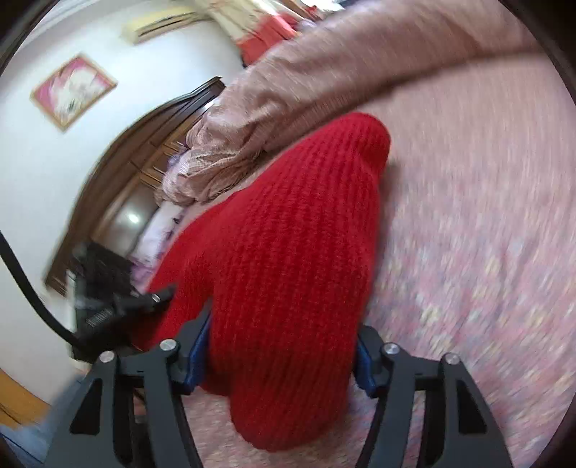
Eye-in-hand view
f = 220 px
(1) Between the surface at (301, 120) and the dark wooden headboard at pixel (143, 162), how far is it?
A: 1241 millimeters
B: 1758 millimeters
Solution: A
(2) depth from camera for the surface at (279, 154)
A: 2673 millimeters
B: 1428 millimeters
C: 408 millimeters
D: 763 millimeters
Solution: C
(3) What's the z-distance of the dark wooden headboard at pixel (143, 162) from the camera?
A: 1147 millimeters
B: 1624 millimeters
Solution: A
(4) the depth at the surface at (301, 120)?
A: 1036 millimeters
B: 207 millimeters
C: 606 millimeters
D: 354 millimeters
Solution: D
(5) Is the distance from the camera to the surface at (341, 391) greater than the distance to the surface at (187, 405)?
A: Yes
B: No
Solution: B
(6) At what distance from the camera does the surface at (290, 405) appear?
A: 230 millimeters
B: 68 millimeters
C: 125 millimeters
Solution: B
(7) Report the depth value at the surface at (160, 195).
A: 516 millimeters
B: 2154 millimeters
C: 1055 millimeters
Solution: C
